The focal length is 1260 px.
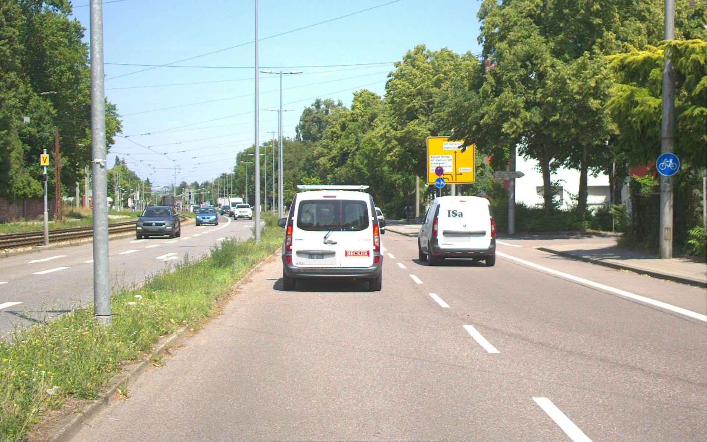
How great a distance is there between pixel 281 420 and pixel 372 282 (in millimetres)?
12892

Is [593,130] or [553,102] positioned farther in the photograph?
[553,102]

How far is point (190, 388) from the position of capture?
10562mm

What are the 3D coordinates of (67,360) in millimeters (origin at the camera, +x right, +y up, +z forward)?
(-2114, -1066, 9403)

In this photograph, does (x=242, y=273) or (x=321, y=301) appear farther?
(x=242, y=273)

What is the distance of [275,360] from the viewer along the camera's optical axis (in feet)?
41.1

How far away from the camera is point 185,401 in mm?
9875

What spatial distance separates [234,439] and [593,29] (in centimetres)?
5367

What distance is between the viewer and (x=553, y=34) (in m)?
61.4

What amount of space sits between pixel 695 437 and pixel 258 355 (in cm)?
547

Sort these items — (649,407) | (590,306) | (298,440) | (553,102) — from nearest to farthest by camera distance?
(298,440) < (649,407) < (590,306) < (553,102)

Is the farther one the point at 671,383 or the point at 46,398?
the point at 671,383

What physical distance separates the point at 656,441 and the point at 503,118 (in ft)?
168

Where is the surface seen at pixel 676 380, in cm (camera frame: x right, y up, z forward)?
(292, -146, 1134)

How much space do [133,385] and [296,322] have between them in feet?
20.8

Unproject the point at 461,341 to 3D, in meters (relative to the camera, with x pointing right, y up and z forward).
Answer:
(1.25, -1.40, 14.21)

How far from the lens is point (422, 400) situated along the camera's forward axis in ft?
33.1

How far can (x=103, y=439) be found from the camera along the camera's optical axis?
8.25m

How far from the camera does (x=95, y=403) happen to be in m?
9.09

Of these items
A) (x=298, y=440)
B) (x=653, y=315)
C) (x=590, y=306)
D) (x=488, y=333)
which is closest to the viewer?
(x=298, y=440)

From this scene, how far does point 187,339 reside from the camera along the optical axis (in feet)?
45.0

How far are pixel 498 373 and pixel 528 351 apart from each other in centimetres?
183

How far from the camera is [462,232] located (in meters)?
31.1
